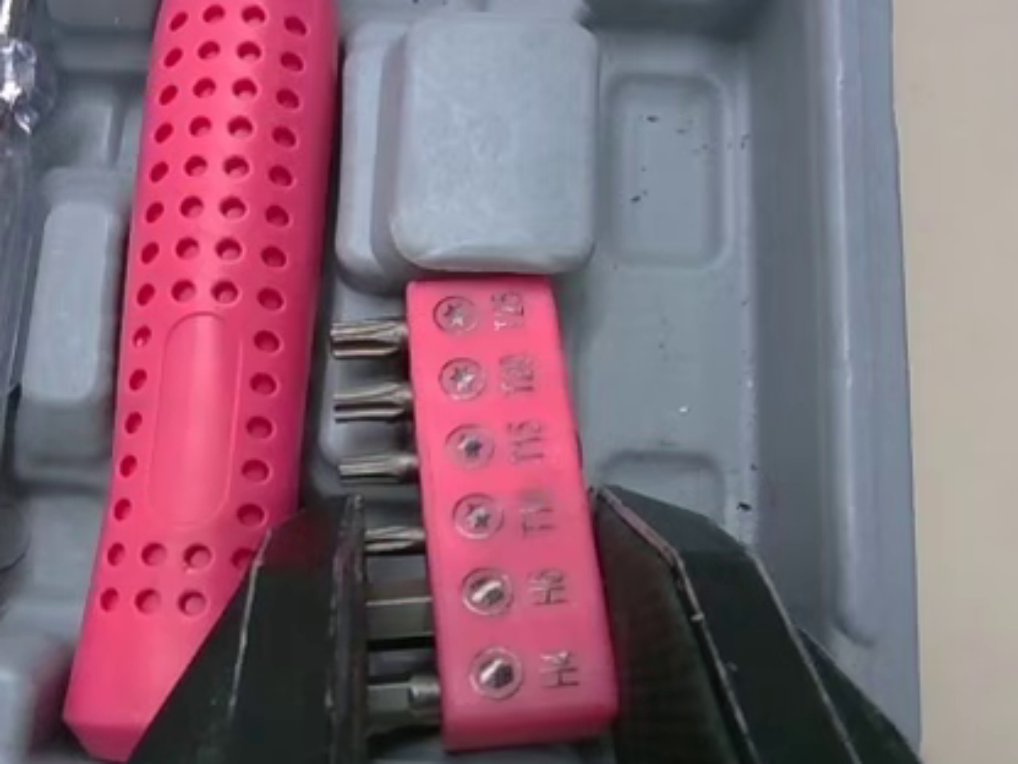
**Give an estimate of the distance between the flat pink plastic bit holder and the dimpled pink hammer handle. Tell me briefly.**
They're about 1.4 in apart.

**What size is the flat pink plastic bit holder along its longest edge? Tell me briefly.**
1.9 in or so.

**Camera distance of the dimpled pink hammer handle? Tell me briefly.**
4.0 in or so.

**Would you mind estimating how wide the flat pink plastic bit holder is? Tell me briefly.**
Best guess: 0.7 in.

